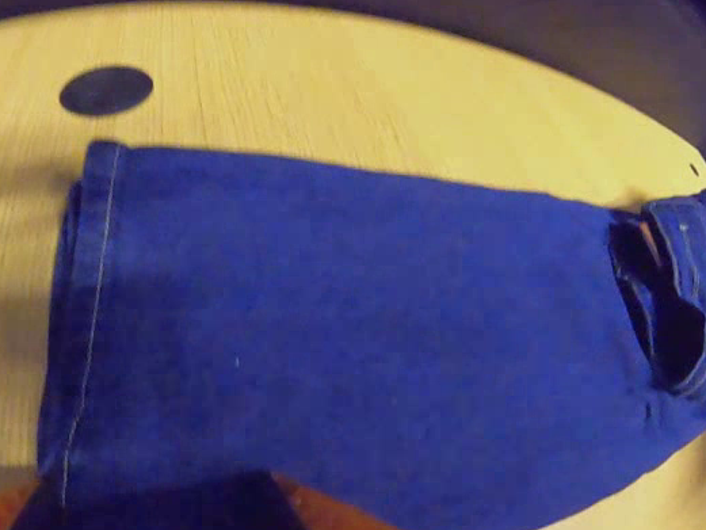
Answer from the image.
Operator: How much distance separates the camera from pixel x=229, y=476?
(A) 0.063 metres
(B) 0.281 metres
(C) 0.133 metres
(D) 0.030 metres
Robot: C
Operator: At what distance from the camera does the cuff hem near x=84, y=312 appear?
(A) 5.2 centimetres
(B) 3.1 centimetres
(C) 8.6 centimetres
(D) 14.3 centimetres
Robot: D
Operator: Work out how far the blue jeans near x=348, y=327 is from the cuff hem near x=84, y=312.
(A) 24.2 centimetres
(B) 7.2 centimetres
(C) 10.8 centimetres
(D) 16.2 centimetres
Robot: C
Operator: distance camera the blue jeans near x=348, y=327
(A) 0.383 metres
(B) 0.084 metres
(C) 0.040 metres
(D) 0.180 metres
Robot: D
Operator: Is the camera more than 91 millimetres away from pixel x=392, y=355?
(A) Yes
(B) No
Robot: A
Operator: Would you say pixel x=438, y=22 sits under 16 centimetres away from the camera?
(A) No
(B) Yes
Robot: A
